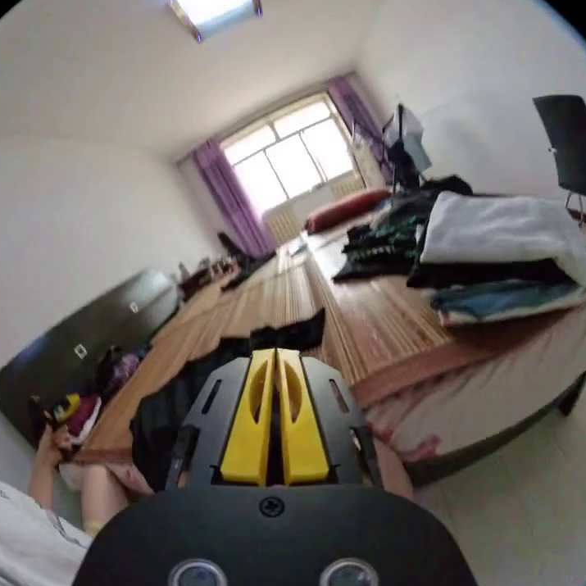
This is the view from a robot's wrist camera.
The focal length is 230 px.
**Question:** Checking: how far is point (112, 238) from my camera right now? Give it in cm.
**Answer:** In camera coordinates, point (112, 238) has a depth of 233.4 cm.

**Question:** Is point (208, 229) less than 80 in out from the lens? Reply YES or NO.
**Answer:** NO

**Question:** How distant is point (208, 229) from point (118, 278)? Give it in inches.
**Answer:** The actual distance between point (118, 278) and point (208, 229) is close to 125.1 in.

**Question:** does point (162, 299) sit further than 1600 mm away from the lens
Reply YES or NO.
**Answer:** YES

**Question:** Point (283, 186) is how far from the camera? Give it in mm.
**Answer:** The range from the camera to point (283, 186) is 5437 mm.

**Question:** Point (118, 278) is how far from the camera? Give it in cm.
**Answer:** The distance from the camera to point (118, 278) is 222.4 cm.

